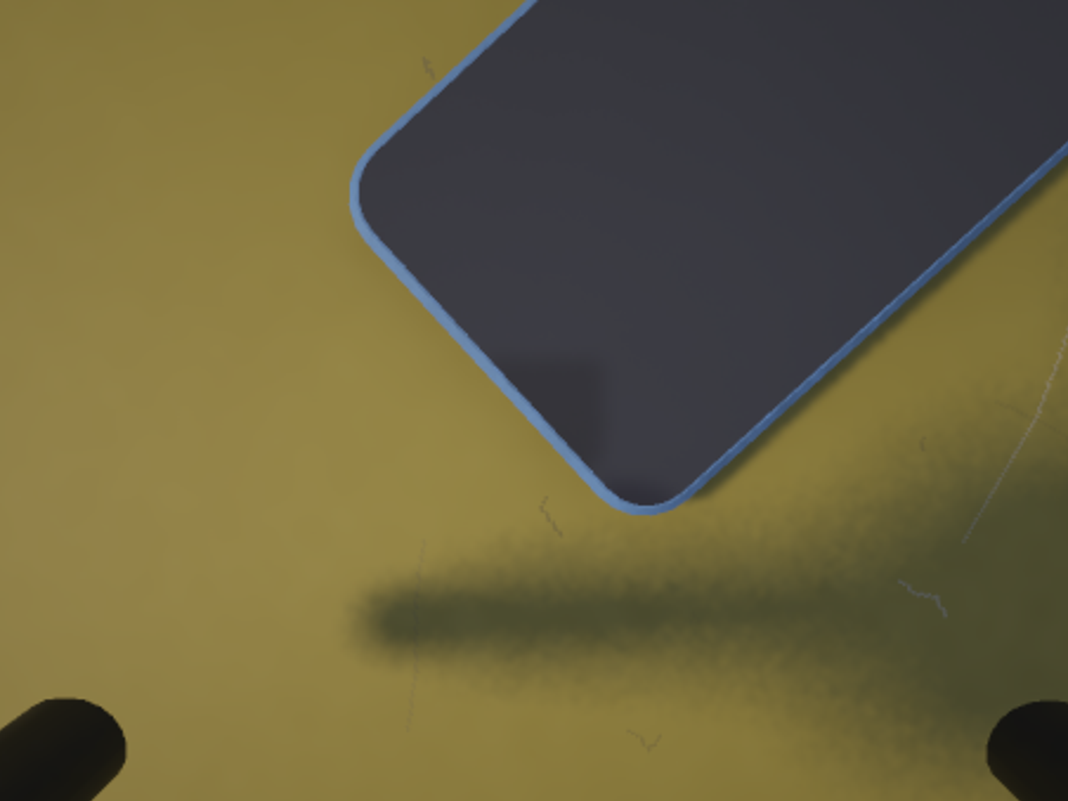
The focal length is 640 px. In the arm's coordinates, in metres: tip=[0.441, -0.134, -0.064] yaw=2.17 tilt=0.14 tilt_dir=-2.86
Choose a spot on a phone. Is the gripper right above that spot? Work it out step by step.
Phone: pixel (719, 197)
Spot straight below the gripper: (545, 643)
Offset right in the image: about 0.028 m
Offset up in the image: about 0.077 m
Image right, in the arm's axes = (cos(yaw), sin(yaw)) = (cos(2.17), sin(2.17)) = (-0.564, 0.826)
Image up, in the arm's axes = (-sin(yaw), cos(yaw)) = (-0.826, -0.564)
Move = offset right * image right + offset up * image up = 0.028 * (-0.564, 0.826) + 0.077 * (-0.826, -0.564) = (-0.079, -0.020) m
Target = tip + move = (0.441, -0.134) + (-0.079, -0.020) = (0.362, -0.154) m
Length of the move = sqrt((-0.079)^2 + (-0.020)^2) = 0.081 m
Lined up (within 0.02 m)? 0.081 >= 0.02, so no
